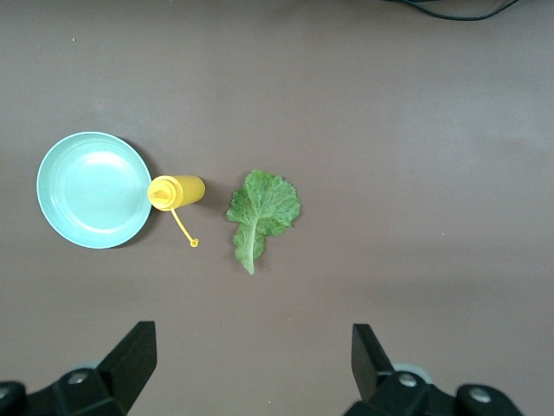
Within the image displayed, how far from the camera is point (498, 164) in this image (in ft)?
1.879

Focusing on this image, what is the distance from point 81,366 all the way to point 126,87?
522 millimetres

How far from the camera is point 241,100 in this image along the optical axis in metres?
0.566

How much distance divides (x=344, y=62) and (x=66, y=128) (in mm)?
490

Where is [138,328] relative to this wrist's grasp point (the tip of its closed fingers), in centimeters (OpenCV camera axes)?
(-4.9, -1.0, -2.4)

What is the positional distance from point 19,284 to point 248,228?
0.441 metres

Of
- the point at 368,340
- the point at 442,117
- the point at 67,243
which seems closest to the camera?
the point at 368,340

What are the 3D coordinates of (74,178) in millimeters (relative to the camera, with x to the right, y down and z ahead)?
(-358, -53, 579)

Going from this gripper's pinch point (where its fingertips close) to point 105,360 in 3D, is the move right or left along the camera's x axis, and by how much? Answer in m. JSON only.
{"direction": "left", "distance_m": 0.050}

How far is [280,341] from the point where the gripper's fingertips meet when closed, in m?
0.490

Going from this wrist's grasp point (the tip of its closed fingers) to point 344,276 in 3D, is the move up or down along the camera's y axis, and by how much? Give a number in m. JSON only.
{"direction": "down", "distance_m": 0.060}

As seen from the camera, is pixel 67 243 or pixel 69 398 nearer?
pixel 69 398

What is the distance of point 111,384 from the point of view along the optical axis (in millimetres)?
113

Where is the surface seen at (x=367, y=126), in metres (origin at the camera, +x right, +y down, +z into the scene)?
(0.150, -0.140, 0.568)

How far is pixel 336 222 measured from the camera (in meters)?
0.589

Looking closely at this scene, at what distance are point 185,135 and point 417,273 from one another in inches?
18.71

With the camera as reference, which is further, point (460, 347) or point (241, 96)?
point (460, 347)

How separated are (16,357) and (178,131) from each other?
529mm

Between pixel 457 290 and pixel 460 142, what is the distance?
26.3cm

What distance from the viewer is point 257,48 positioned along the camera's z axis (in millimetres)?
556

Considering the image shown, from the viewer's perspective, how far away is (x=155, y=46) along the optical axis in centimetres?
55.8

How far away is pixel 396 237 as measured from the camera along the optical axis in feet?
1.939

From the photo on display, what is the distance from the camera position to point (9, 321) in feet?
2.038

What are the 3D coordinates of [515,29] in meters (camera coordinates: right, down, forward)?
(0.388, -0.295, 0.546)

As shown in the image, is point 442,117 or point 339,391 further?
point 339,391

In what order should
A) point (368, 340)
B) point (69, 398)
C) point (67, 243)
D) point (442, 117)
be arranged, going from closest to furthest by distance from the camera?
point (69, 398), point (368, 340), point (442, 117), point (67, 243)

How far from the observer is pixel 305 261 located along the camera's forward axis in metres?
0.599
